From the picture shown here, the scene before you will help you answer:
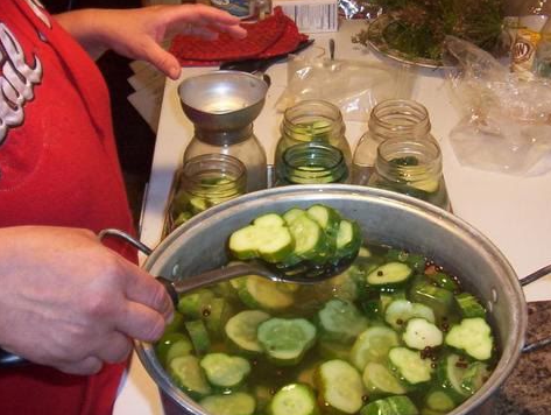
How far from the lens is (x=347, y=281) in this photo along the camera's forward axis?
2.45 feet

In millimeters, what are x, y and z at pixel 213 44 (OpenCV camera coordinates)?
(-130, -343, 1491)

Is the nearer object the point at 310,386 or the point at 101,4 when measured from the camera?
the point at 310,386

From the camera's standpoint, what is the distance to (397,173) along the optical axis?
849 millimetres

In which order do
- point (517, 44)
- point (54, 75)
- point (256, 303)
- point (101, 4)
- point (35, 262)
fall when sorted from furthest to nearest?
point (101, 4), point (517, 44), point (54, 75), point (256, 303), point (35, 262)

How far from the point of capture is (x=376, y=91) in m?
1.30

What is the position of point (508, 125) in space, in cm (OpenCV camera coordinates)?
(37, -13, 112)

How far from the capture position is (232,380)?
636 mm

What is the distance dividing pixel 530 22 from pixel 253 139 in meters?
0.65

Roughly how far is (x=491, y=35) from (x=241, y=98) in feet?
2.21

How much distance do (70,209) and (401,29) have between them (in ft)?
2.93

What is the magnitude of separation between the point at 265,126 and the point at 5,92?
1.82 feet

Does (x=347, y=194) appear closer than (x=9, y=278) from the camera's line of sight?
No

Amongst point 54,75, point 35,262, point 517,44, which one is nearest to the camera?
point 35,262

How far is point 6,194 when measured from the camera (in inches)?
29.6

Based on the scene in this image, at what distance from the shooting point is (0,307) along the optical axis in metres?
0.59

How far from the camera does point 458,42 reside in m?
1.30

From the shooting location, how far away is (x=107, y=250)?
597 mm

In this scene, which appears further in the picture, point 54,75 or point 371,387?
point 54,75

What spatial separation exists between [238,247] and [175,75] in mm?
458

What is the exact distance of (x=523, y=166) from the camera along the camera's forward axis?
43.9 inches

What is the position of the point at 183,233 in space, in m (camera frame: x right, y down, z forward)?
(-0.09, 0.02, 0.67)

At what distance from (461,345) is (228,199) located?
11.1 inches
